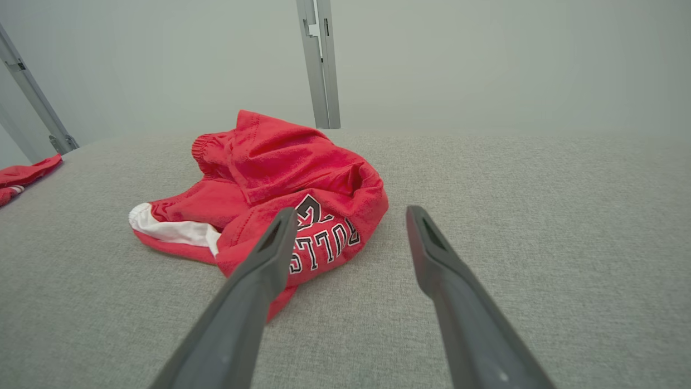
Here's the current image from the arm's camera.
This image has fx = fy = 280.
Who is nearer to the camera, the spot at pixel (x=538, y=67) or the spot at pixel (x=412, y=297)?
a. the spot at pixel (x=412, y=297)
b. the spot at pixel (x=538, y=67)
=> a.
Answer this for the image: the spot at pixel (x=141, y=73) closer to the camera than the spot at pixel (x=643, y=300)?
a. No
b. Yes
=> a.
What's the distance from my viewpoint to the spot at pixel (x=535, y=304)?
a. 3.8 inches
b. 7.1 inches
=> b.
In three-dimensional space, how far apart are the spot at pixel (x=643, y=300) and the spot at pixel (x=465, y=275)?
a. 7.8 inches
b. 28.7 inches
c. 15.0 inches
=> a.
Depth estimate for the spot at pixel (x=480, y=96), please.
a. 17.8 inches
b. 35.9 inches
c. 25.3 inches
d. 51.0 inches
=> c.
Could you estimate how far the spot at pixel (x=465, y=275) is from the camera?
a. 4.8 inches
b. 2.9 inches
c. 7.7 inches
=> b.
